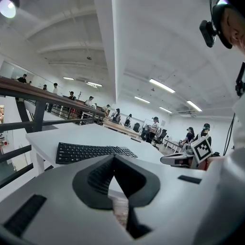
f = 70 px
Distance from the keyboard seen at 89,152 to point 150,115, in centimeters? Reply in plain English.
Measured in 3D, the distance from point 150,115 to the keyboard seen at 89,152 is 645.2 centimeters.
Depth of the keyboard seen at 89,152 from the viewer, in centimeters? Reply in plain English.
The depth of the keyboard seen at 89,152 is 27.8 centimeters.
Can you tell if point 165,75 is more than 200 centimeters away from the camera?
yes
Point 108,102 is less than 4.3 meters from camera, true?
no
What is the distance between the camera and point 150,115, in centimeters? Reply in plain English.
Point 150,115 lies at roughly 615.5 centimeters from the camera.
